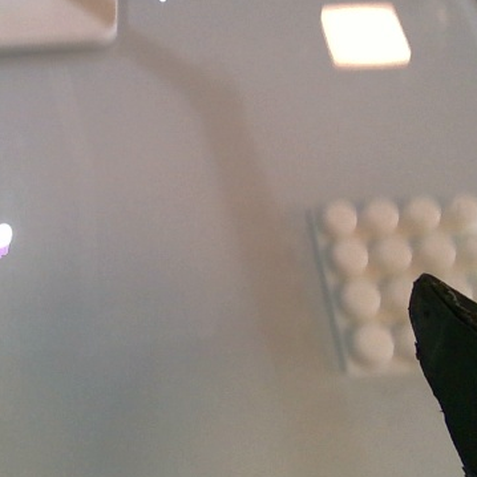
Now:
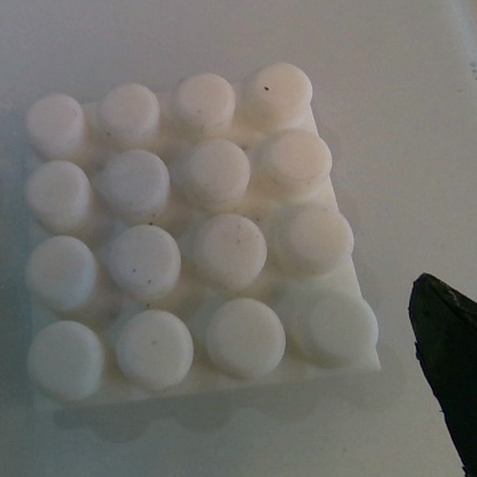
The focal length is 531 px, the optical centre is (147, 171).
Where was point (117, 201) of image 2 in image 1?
[387, 262]
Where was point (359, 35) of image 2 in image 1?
out of view
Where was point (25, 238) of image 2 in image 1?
[317, 281]
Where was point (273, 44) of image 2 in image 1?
[442, 181]
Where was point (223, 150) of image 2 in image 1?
[441, 240]
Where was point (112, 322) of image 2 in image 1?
[393, 323]
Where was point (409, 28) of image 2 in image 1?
out of view
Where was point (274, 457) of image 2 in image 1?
out of view
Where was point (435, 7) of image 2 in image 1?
out of view
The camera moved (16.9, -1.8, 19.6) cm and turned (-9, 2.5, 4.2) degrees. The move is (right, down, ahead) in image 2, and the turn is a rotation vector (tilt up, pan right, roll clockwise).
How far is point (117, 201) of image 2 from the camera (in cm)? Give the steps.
In image 1: (387, 262)
Lens distortion: small
With the camera's turn undone = (387, 262) rotated by (9, -2.5, -4.2) degrees = (360, 161)
Shift in x = 360 − 117 = 243 px
Pixels from centre = 360 − 147 = 213 px
Depth = (focal length × move right − pixels from centre × move ahead) / shift = (531 × 16.9 − 213 × 19.6) / 243 = (8973.9 − 4174.8) / 243 = 4799.1 / 243 = 19.7 cm
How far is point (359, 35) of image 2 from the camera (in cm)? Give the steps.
In image 1: out of view, so can't triangulate
Depth by eye ≈ 26.1 cm
